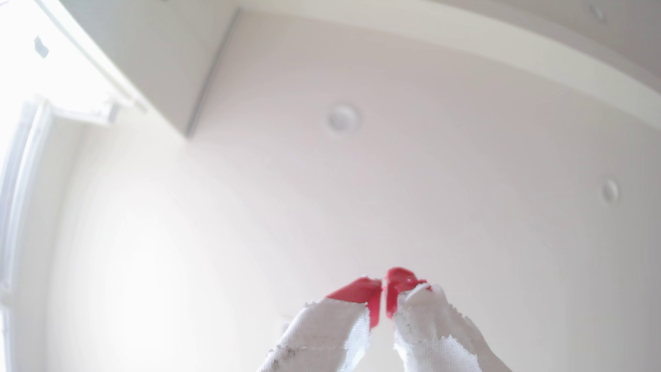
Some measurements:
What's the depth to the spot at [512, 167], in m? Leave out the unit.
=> 0.851
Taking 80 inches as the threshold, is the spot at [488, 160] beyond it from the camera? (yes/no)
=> no
